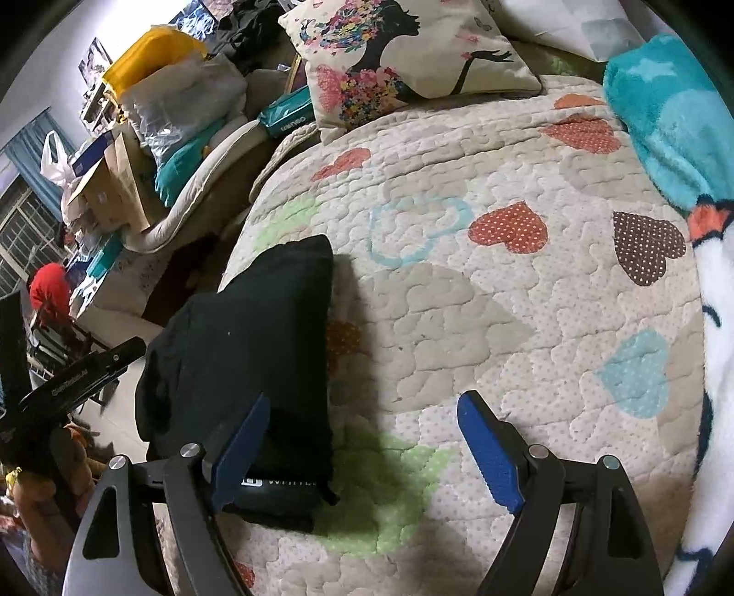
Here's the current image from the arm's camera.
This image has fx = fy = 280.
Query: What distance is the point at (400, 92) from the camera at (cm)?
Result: That's 31.8 cm.
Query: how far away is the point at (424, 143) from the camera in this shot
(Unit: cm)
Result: Looks like 27.7 cm.
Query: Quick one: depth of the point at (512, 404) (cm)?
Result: Close to 12.9 cm.
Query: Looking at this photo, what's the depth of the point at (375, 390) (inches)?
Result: It's about 6.7 in away.
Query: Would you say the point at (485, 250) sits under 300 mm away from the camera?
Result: Yep.
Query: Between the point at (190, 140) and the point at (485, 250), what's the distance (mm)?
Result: Around 740 mm.
